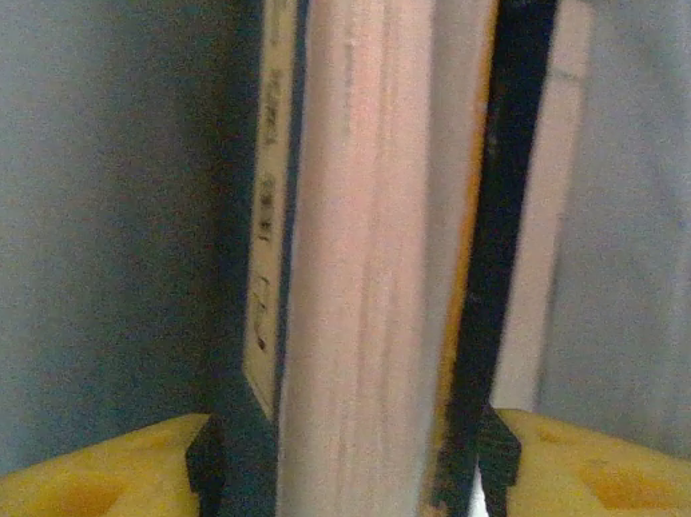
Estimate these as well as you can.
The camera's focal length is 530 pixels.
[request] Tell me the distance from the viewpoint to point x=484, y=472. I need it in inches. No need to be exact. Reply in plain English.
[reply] In this image, the depth of point x=484, y=472 is roughly 4 inches.
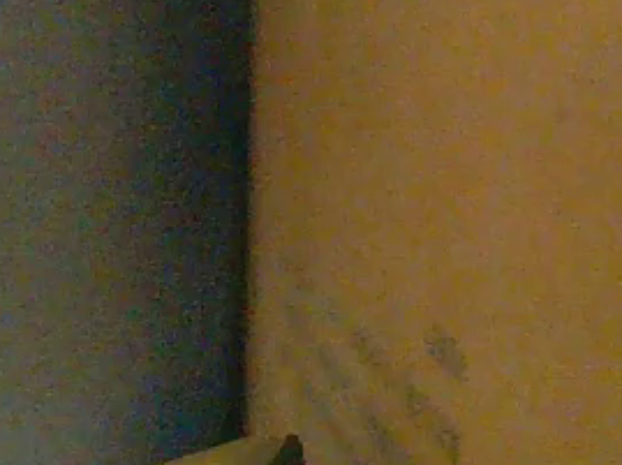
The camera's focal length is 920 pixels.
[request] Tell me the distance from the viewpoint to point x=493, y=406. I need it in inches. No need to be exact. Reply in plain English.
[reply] In this image, the depth of point x=493, y=406 is roughly 3 inches.
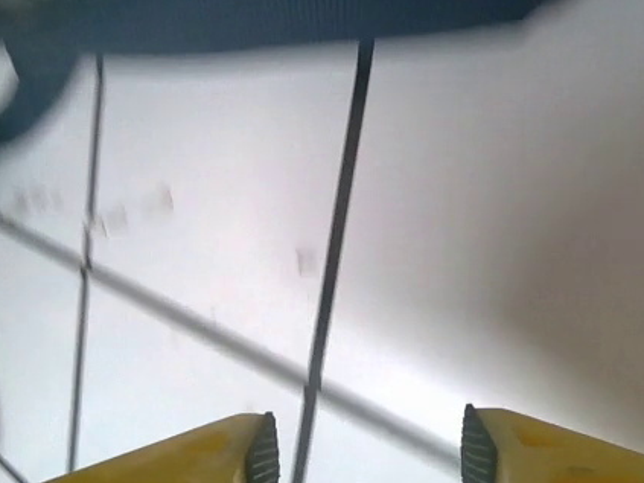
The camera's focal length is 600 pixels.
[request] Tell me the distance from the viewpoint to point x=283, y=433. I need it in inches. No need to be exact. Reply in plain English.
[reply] In this image, the depth of point x=283, y=433 is roughly 6 inches.
